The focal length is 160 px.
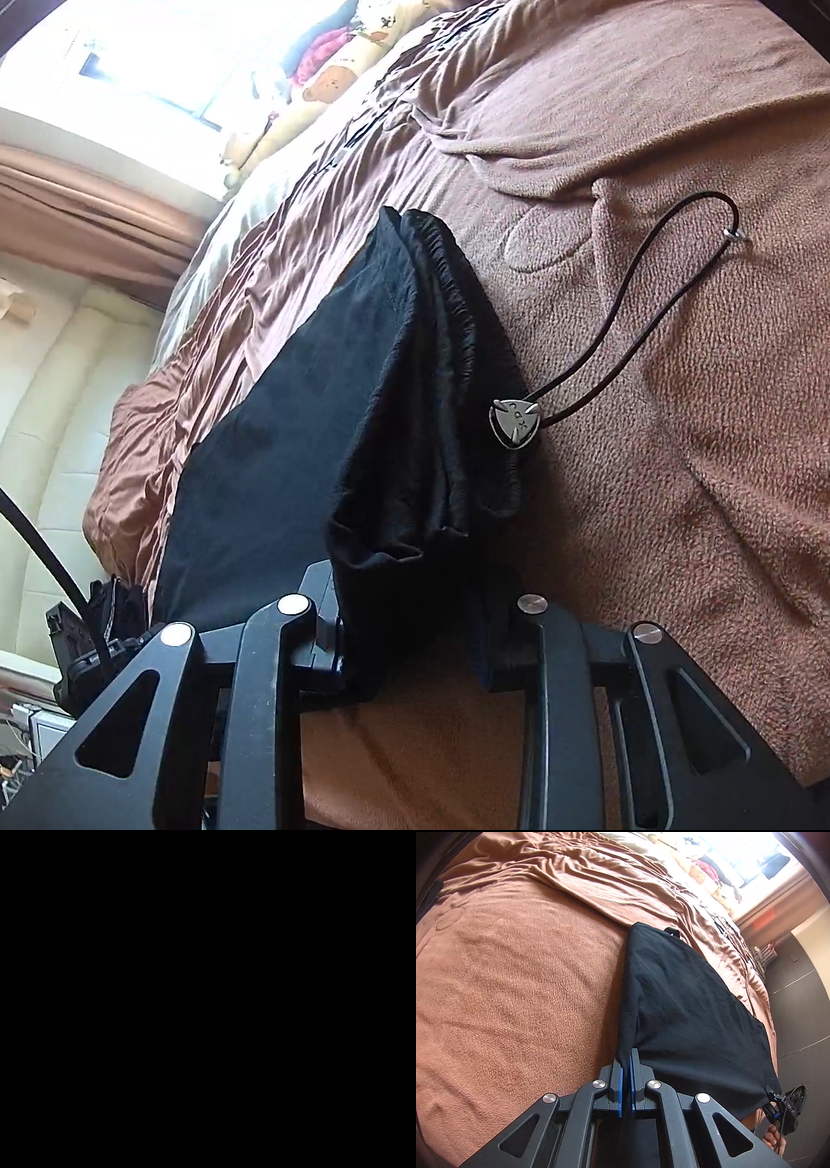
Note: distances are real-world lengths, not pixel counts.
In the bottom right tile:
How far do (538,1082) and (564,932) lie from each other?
0.553ft

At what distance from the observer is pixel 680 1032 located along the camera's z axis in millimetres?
166

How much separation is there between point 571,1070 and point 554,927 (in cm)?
16.6

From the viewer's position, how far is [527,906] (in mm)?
158

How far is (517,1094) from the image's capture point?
3.56 inches

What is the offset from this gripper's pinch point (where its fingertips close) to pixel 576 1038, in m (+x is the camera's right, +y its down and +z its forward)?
(-0.041, -0.010, 0.003)

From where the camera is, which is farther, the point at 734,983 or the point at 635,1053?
the point at 734,983

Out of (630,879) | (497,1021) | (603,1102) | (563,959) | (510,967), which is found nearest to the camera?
(603,1102)

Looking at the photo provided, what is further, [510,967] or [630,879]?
[630,879]

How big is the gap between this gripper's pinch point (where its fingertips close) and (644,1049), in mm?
23

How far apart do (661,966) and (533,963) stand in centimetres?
14.8

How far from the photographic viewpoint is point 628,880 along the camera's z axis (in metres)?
0.323

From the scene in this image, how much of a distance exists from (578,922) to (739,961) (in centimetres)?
57.8

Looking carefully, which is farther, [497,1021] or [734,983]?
[734,983]

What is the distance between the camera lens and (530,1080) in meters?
0.101

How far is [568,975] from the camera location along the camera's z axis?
154 mm

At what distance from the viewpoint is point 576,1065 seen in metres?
0.125

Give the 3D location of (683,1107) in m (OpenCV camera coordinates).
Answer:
(0.029, 0.047, 0.062)

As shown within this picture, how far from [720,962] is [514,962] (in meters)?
0.488

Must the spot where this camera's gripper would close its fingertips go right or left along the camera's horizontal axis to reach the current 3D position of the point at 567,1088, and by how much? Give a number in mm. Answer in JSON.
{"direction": "left", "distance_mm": 45}

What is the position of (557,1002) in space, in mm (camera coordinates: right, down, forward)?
(-61, -7, 138)

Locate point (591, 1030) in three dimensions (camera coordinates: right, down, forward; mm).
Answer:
(-29, 19, 144)

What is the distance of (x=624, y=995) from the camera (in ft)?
0.467

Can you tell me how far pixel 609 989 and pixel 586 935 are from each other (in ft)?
0.277

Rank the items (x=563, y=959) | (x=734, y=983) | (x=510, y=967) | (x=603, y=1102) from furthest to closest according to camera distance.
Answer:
(x=734, y=983)
(x=563, y=959)
(x=510, y=967)
(x=603, y=1102)

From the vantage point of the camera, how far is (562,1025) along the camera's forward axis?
13.2 centimetres

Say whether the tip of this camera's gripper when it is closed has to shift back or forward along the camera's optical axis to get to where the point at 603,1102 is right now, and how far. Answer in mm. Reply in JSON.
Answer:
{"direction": "back", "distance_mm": 61}
